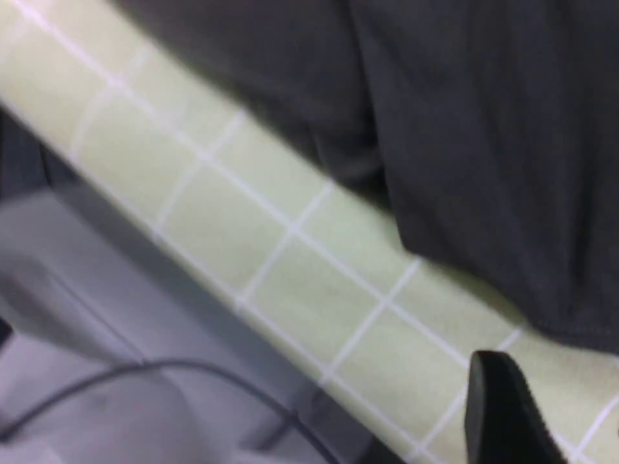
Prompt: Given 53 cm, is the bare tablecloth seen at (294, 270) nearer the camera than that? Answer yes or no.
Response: Yes.

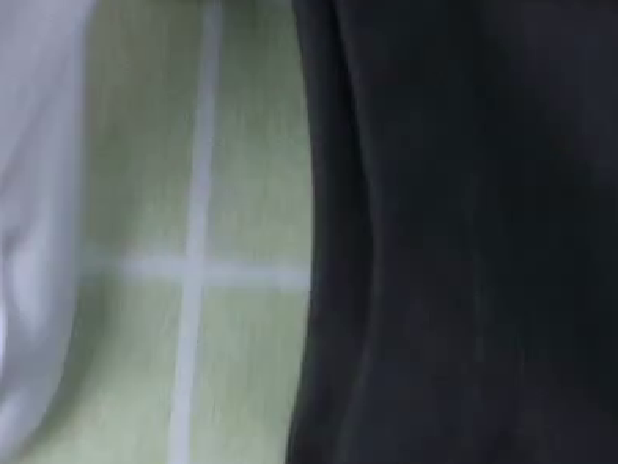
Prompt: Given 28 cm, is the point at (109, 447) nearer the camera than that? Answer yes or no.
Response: Yes.

